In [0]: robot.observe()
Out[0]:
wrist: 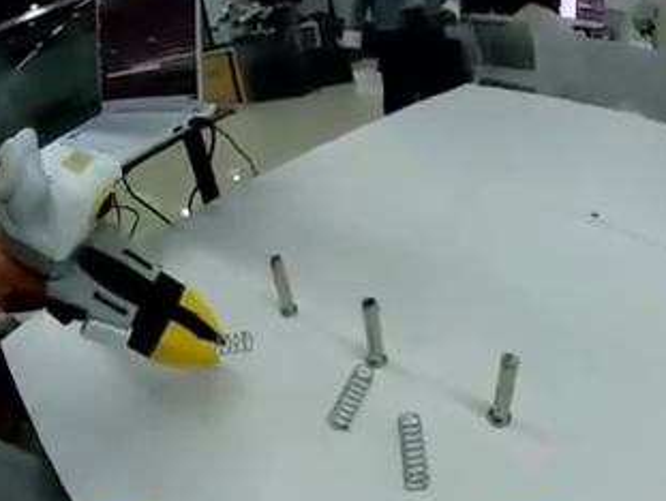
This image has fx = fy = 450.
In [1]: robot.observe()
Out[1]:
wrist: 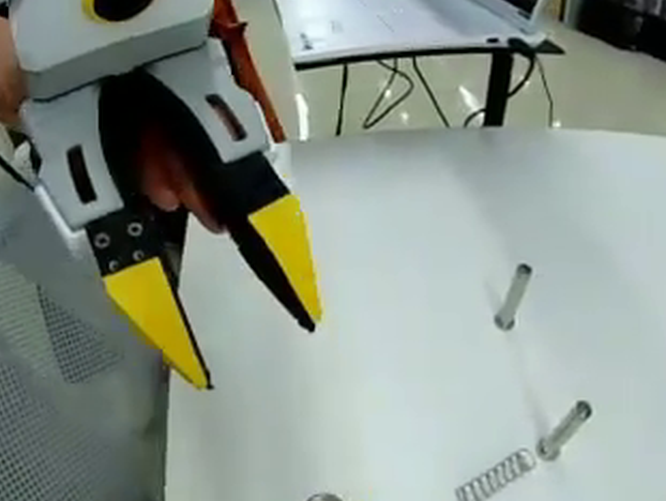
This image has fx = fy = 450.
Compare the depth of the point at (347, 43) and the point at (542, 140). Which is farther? the point at (542, 140)
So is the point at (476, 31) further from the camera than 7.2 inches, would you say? yes
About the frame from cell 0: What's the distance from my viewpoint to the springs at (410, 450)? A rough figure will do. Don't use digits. eleven inches
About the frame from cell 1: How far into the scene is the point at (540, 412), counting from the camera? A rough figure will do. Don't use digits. eleven inches
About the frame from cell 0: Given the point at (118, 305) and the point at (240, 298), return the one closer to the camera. the point at (118, 305)
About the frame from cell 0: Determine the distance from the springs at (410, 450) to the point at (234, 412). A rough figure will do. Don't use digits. five inches
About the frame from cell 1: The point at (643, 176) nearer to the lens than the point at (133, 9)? no
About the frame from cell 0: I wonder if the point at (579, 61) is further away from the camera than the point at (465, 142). yes
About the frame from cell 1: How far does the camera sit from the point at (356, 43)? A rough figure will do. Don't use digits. sixteen inches
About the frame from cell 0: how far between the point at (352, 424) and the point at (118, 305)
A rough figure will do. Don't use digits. seven inches
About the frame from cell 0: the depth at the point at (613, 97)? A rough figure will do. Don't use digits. forty-two inches
